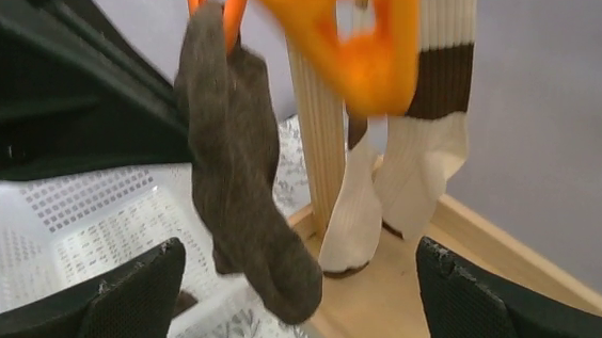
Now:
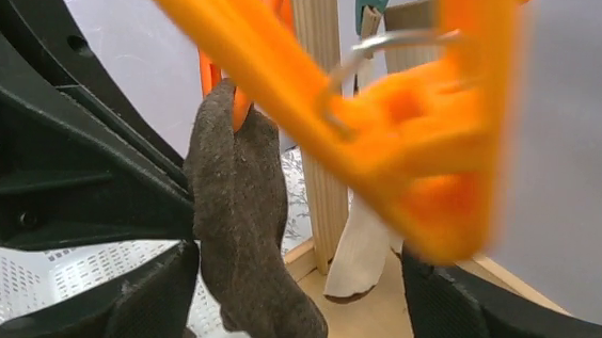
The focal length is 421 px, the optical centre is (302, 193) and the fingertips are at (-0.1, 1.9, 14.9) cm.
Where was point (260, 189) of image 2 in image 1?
[252, 119]
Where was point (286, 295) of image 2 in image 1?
[280, 234]
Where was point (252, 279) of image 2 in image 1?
[245, 211]
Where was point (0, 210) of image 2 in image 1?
out of view
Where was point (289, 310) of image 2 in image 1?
[283, 250]
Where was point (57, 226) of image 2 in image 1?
[46, 159]
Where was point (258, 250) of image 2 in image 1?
[250, 181]
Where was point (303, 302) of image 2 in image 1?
[297, 241]
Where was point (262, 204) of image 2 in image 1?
[253, 135]
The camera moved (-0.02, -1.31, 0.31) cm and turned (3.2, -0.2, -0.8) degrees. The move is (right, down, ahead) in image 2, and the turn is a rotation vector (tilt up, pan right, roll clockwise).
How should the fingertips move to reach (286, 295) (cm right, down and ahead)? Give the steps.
In image 1: (280, 234)
Lens distortion: small
With the camera's turn undone = (280, 234) rotated by (-3.2, 0.2, 0.8) degrees = (281, 258)
Parallax in y = 258 - 295 = -37 px
Pixels from centre = 258 - 193 = 65 px
Depth = (focal length * move down - pixels from centre * move ahead) / parallax = (421 * (-1.31) - 65 * 0.31) / (-37) = (-551.51 - 20.15) / (-37) = -571.66 / (-37) = 15.5 cm
Right of the camera = (x - centre x) * depth / focal length = (286 - 302) * 15.5 / 421 = -0.6 cm
Down from the camera = (y - centre y) * depth / focal length = (295 - 193) * 15.5 / 421 = 3.8 cm
From the fingertips = (right, down, depth) - fingertips = (-0.6, 3.8, 15.5) - (-0.1, 1.9, 14.9) = (-0.5, 1.9, 0.6) cm
Between the fingers? maybe
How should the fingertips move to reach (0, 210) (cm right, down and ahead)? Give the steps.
In image 1: out of view, so can't triangulate
Depth: about 14.3 cm
Right of the camera = (x - centre x) * depth / focal length = (0 - 302) * 14.3 / 421 = -10.3 cm
Down from the camera = (y - centre y) * depth / focal length = (210 - 193) * 14.3 / 421 = 0.6 cm
From the fingertips = (right, down, depth) - fingertips = (-10.3, 0.6, 14.3) - (-0.1, 1.9, 14.9) = (-10.2, -1.3, -0.6) cm
Between the fingers? no
